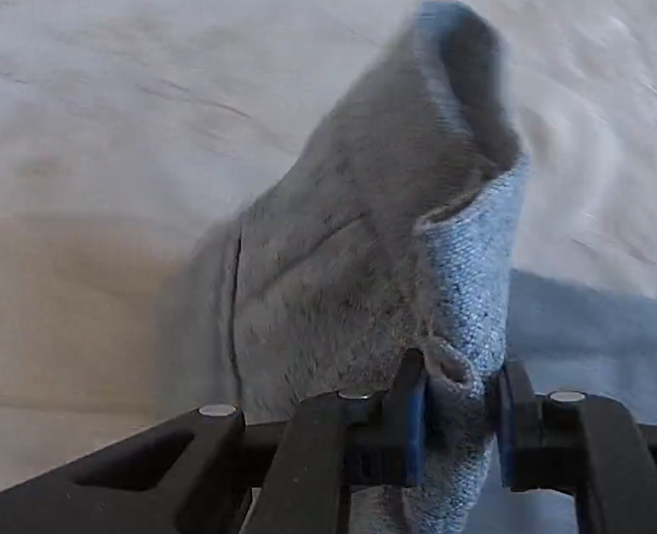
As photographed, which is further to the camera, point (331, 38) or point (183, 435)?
point (331, 38)

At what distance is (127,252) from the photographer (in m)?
0.407

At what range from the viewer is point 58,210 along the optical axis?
434 millimetres

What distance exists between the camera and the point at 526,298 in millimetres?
330

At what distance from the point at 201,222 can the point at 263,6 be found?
9.82 inches

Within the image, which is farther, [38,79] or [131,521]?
[38,79]

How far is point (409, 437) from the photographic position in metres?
0.102

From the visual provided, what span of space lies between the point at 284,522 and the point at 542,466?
0.050 m

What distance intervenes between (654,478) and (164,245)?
36.8 centimetres

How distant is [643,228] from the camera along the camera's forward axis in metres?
0.373

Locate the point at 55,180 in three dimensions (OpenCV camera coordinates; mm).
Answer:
(-210, -60, 452)

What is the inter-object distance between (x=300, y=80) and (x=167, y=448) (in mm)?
425

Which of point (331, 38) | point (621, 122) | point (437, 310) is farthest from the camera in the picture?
point (331, 38)

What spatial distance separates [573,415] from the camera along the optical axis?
0.328 ft

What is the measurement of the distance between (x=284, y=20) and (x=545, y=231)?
303mm

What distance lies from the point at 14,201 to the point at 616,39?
508mm

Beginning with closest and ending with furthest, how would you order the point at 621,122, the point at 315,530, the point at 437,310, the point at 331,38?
the point at 315,530 < the point at 437,310 < the point at 621,122 < the point at 331,38

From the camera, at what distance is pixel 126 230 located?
0.417 metres

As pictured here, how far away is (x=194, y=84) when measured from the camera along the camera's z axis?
496 millimetres

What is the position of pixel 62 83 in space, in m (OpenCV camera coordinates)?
(-0.243, -0.154, 0.519)

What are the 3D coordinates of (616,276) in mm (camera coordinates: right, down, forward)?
(171, 7, 357)

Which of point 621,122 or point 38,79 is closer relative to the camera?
point 621,122

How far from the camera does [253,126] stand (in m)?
0.460
